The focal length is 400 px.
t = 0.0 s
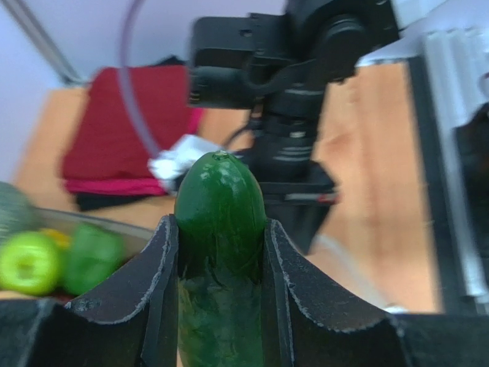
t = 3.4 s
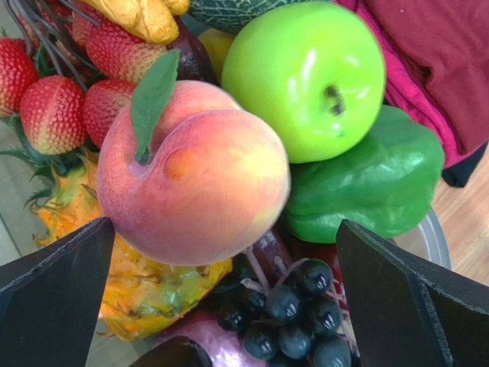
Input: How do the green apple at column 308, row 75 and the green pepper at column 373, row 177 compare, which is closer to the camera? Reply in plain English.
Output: The closer one is the green apple.
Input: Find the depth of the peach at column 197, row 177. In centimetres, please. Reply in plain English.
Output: 12.5 cm or so.
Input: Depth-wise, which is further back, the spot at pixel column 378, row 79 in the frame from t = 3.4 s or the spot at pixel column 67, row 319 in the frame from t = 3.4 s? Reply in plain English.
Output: The spot at pixel column 378, row 79 in the frame from t = 3.4 s is deeper.
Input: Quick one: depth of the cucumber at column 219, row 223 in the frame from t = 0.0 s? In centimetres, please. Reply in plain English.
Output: Roughly 12.4 cm.
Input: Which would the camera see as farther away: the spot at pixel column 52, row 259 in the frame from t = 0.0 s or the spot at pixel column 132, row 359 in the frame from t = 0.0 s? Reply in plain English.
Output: Looks like the spot at pixel column 52, row 259 in the frame from t = 0.0 s.
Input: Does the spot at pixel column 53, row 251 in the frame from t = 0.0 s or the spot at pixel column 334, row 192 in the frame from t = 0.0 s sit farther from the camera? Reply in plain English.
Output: The spot at pixel column 53, row 251 in the frame from t = 0.0 s is more distant.
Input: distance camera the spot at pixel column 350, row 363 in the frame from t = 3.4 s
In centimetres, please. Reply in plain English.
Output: 19.4 cm.
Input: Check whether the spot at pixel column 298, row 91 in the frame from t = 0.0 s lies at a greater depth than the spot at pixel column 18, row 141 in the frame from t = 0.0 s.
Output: Nope.
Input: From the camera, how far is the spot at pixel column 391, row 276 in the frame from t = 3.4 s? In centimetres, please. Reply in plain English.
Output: Roughly 10.3 cm.
